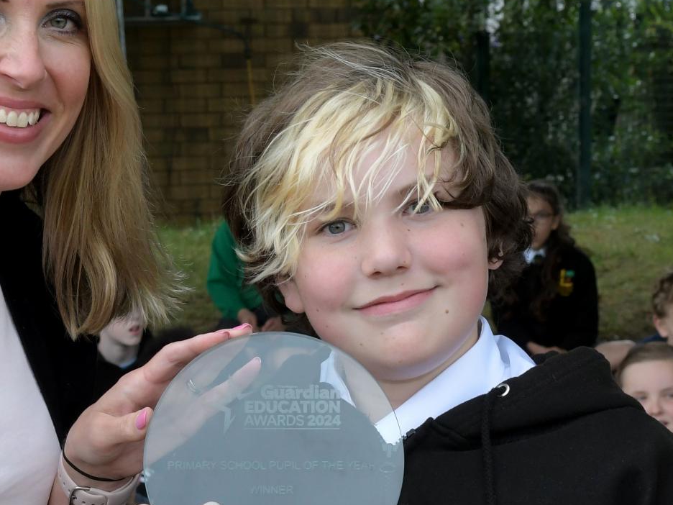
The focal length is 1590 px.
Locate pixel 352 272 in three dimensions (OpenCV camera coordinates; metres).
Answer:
(0.02, 0.02, 1.75)

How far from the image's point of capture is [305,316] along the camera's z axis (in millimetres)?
1993

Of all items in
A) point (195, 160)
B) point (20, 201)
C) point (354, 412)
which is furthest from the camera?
point (195, 160)

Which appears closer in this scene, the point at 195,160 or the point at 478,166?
the point at 478,166

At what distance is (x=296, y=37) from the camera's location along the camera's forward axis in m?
12.8

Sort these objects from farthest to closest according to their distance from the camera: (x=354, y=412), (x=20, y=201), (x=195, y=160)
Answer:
(x=195, y=160), (x=20, y=201), (x=354, y=412)

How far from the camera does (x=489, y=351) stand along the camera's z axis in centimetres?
185

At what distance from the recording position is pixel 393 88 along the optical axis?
6.04 feet

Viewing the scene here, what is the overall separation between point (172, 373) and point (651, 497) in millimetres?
534

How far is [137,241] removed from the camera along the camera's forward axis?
2206mm

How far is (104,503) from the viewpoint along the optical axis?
1925 mm

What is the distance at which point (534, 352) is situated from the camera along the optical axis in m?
6.75

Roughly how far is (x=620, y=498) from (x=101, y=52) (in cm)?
85

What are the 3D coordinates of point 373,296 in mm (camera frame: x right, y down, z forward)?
(40, 49, 1754)

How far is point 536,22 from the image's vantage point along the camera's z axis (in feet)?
41.4

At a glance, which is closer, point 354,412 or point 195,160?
point 354,412

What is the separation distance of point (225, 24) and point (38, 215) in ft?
34.7

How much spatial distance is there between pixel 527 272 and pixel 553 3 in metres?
5.77

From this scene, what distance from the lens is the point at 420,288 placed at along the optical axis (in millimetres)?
1761

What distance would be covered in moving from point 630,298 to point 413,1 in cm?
395

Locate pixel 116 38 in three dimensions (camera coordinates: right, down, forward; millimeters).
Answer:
(-286, -277, 2063)

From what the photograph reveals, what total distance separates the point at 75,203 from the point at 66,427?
0.31 meters
